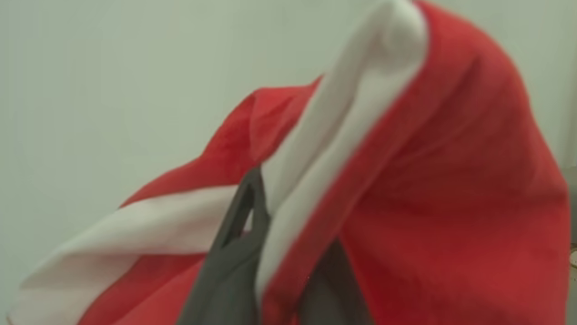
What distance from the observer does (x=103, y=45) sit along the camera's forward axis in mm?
407

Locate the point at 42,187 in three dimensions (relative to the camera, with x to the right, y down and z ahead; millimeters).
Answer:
(-216, 22, 394)

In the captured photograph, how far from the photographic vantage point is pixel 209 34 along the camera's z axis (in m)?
0.496

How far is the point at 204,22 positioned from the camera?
0.488 m

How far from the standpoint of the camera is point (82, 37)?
0.392 metres

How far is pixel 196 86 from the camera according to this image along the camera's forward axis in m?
0.491

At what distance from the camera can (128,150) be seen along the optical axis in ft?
1.465

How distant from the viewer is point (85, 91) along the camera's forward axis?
402mm

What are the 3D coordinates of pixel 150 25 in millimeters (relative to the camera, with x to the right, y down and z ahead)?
(-134, -135, 438)

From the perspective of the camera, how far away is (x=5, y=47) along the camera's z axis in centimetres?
35.1

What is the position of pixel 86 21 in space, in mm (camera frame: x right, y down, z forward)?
(-176, -123, 392)

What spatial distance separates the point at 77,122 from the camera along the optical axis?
405 mm
